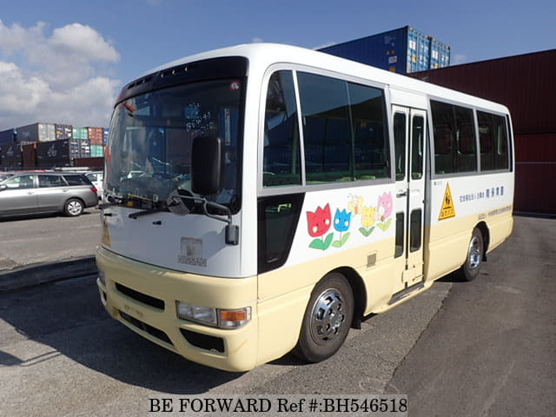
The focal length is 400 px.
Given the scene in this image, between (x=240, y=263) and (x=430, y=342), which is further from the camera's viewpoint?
(x=430, y=342)

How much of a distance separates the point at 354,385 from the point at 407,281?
5.82 feet

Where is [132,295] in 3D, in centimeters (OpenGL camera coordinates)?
(-130, -78, -354)

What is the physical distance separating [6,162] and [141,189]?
6402 centimetres

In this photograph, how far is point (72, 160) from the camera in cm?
4038

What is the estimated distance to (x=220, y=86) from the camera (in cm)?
302

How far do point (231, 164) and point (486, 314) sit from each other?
3947 mm

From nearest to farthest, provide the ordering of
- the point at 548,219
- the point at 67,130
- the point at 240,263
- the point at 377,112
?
the point at 240,263 < the point at 377,112 < the point at 548,219 < the point at 67,130

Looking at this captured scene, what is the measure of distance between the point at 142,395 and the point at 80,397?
0.47 metres

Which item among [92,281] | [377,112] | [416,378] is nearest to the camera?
[416,378]

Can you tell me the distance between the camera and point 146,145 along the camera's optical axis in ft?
11.4

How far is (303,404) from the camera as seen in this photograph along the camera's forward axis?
10.0 ft

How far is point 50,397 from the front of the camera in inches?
121

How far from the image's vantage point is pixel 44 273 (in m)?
6.49

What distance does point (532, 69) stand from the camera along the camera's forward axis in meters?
16.0

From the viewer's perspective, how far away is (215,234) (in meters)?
2.86

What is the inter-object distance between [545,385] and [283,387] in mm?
2182

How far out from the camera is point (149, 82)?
3.52m

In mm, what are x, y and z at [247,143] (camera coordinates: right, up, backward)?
(-223, 469, -2867)

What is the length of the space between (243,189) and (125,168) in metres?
1.42

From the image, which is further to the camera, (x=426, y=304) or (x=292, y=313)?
(x=426, y=304)

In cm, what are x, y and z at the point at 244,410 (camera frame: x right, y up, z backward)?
(-25, -152, -298)
